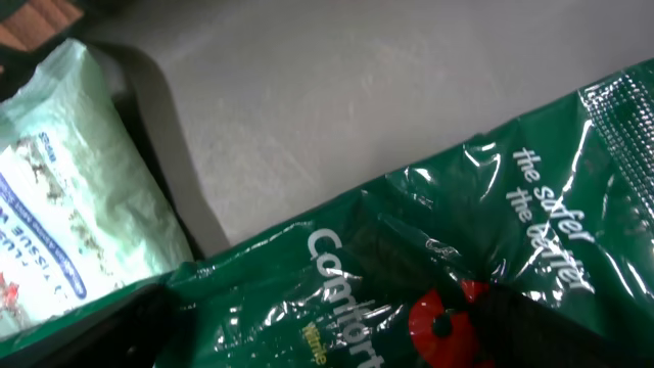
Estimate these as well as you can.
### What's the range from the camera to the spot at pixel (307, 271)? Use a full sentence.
The distance between the lens and the spot at pixel (307, 271) is 9cm.

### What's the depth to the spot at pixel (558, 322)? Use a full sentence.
The range from the camera to the spot at pixel (558, 322) is 7cm.

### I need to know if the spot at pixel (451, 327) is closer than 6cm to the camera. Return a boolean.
False

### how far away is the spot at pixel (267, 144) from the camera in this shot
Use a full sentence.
Looking through the camera, the spot at pixel (267, 144) is about 12cm away.

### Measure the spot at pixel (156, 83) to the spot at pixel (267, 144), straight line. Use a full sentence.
Taking depth into account, the spot at pixel (156, 83) and the spot at pixel (267, 144) are 5cm apart.

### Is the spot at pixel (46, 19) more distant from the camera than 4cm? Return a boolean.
True

